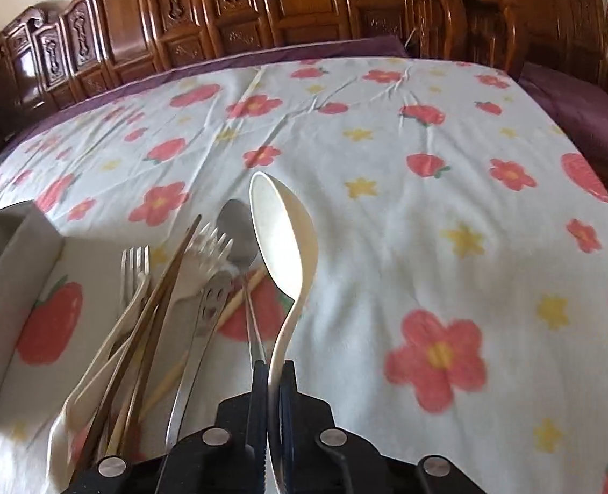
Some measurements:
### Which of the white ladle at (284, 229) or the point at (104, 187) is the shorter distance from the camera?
The white ladle at (284, 229).

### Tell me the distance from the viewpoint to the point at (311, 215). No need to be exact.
The point at (311, 215) sits about 23 cm away.

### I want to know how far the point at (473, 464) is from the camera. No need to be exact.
It's 11 cm away.

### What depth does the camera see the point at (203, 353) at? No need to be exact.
I'd say 17 cm.

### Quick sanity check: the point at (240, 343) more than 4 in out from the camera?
Yes

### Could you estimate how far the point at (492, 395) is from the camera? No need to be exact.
About 13 cm from the camera.

